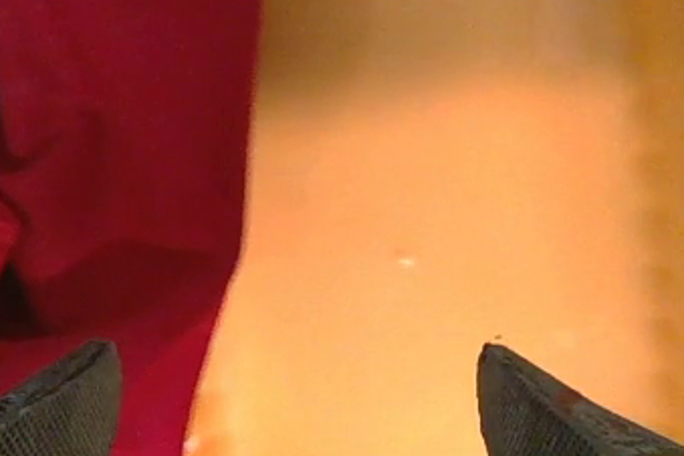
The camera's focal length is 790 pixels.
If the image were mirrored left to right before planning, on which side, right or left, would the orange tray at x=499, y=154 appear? left
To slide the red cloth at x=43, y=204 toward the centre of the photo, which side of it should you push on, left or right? left
